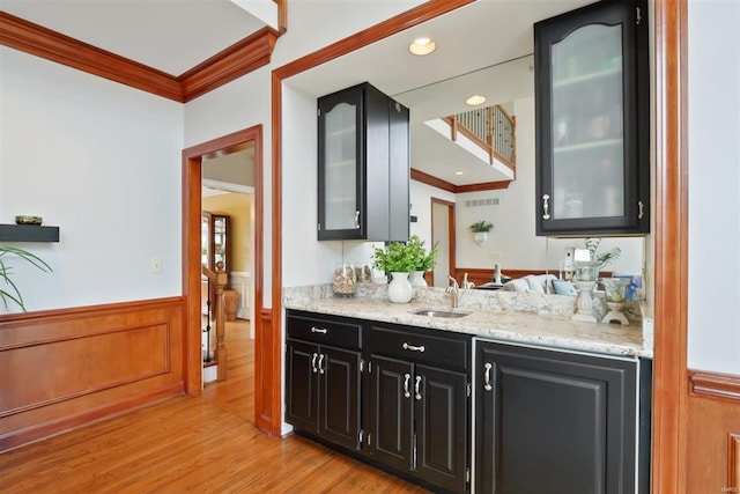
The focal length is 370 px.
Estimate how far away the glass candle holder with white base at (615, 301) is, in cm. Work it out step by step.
Endpoints: (616, 277), (615, 323)
Actual span ~ 22.9 cm
Span in pixels = sqrt((616 - 615)**2 + (323 - 277)**2) = 46 px
Depth = focal length * actual span / span in pixels = 370 * 22.9 / 46 = 184.2 cm
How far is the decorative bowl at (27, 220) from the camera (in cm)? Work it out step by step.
Endpoints: (15, 219), (42, 220)
Actual span ~ 18.4 cm
Span in pixels = sqrt((42 - 15)**2 + (220 - 219)**2) = 27 px
Depth = focal length * actual span / span in pixels = 370 * 18.4 / 27 = 252.1 cm
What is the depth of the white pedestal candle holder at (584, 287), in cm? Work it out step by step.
Endpoints: (587, 261), (585, 321)
Actual span ~ 33.0 cm
Span in pixels = sqrt((587 - 585)**2 + (321 - 261)**2) = 60 px
Depth = focal length * actual span / span in pixels = 370 * 33.0 / 60 = 203.5 cm
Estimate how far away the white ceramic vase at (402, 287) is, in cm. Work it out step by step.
Endpoints: (400, 272), (400, 304)
Actual span ~ 21.8 cm
Span in pixels = 304 - 272 = 32 px
Depth = focal length * actual span / span in pixels = 370 * 21.8 / 32 = 252.1 cm
